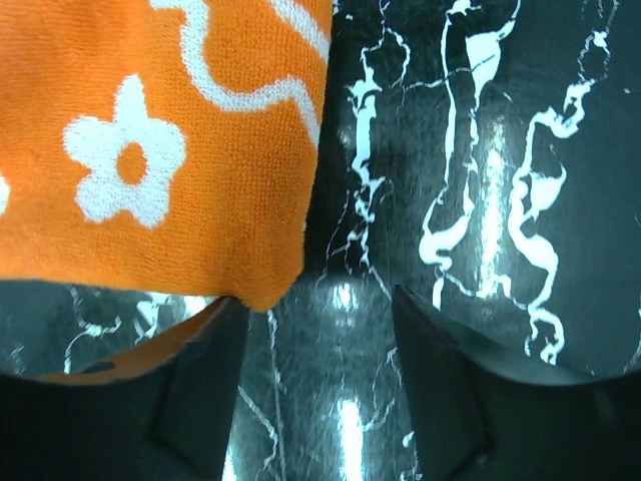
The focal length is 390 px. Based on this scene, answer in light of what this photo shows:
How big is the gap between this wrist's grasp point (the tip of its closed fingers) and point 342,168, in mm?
52

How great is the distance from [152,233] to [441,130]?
4.55 inches

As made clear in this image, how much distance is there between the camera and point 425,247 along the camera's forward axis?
171 mm

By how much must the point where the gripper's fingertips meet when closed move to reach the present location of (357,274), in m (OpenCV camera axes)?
(0.016, -0.006, 0.025)

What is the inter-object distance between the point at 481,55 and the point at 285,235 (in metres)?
0.102

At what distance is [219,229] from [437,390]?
0.082 m

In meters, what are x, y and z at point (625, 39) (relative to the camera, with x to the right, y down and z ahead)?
(0.116, -0.079, 0.150)

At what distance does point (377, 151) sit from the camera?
0.158m

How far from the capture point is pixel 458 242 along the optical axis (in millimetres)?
172

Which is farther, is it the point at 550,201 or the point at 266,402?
the point at 266,402

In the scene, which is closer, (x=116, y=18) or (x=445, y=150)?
(x=116, y=18)

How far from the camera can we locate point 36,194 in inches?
5.32

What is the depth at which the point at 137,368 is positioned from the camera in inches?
2.89

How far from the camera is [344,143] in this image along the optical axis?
0.156m

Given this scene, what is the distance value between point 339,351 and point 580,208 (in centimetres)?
12.5

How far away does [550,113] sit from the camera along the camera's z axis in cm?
15.7

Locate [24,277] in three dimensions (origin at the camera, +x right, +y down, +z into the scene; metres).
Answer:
(-0.111, 0.012, 0.144)

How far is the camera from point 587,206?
17.0 cm

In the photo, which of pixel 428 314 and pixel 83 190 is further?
pixel 83 190

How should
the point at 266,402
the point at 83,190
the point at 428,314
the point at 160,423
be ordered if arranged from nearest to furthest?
the point at 160,423 → the point at 428,314 → the point at 83,190 → the point at 266,402

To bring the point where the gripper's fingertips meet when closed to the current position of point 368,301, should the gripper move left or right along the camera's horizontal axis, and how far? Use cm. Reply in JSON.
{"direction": "right", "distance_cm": 2.1}

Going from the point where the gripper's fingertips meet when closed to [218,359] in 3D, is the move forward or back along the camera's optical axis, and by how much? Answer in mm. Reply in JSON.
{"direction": "back", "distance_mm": 46}

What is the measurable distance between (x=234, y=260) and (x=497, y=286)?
0.394 ft

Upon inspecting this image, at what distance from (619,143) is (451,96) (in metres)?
0.076

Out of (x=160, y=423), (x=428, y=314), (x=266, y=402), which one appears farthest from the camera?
(x=266, y=402)

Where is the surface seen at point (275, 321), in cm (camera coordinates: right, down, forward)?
(-2.2, 3.5, 17.9)

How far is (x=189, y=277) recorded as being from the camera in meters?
0.133
